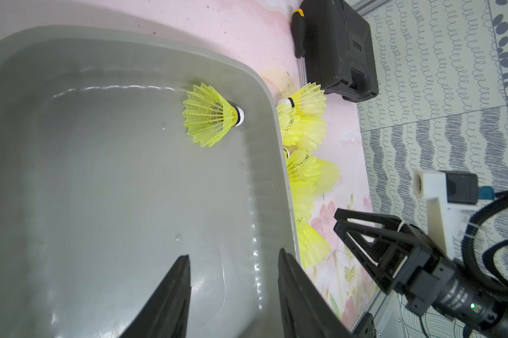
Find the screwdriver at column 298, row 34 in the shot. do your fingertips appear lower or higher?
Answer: Lower.
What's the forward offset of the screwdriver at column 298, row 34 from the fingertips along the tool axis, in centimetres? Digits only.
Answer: 39.3
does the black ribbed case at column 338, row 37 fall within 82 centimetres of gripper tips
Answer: Yes.
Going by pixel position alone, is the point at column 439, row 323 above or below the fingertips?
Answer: Below.
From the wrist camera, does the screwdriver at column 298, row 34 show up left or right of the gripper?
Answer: right
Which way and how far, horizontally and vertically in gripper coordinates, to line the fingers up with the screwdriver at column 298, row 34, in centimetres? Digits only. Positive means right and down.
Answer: [12.5, -10.0]
